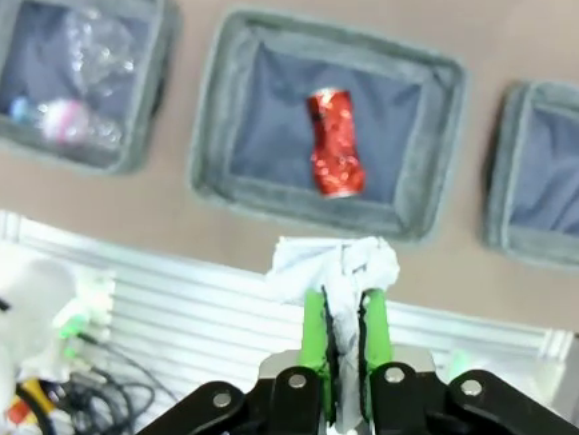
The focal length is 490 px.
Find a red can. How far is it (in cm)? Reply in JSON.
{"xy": [334, 142], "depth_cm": 55.2}
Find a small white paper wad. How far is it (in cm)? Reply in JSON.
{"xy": [336, 263], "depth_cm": 14.7}
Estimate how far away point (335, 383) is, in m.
0.128
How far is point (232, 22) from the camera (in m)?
0.505
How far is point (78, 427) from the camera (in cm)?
76.1
